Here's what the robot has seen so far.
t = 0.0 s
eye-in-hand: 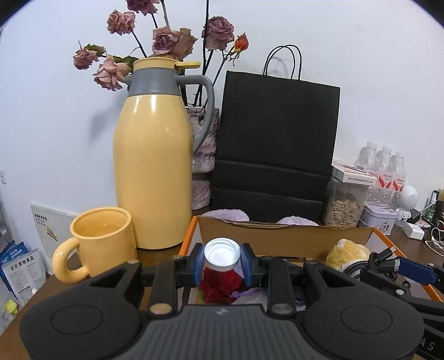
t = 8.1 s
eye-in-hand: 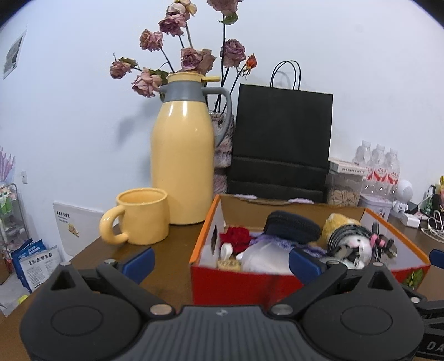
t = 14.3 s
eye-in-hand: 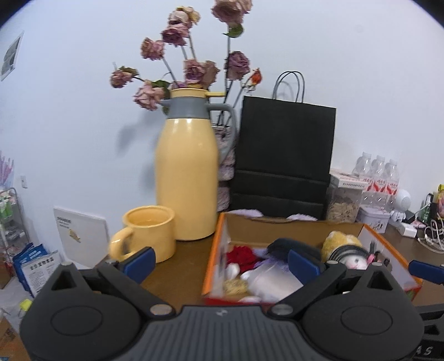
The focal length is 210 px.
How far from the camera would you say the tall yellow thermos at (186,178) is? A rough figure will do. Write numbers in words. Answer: Thirty-nine centimetres
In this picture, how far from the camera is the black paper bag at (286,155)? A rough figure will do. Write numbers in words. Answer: Fifty centimetres
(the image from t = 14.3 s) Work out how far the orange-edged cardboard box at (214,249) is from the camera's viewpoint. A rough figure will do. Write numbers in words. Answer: Twenty-seven centimetres
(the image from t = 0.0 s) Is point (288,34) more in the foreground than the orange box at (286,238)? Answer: No
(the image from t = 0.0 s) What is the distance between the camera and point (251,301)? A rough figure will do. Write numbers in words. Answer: Nineteen centimetres
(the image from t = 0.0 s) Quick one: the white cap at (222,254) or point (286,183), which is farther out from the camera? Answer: Point (286,183)
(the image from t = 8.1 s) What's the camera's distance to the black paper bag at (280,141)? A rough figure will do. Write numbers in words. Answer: Forty-nine centimetres
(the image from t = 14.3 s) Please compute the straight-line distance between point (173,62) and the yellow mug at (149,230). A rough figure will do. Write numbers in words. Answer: Fifty-six centimetres
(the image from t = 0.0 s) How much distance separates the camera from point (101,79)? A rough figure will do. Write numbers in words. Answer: Twenty-seven centimetres
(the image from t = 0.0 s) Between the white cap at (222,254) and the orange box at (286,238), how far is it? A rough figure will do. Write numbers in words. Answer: Twenty centimetres
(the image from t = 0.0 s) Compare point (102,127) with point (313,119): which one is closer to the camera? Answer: Point (313,119)
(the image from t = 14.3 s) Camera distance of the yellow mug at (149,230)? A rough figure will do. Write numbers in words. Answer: Thirty-two centimetres
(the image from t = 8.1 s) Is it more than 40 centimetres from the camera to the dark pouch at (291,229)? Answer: No
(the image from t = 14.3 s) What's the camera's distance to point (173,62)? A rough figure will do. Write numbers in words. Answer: Fifty-six centimetres
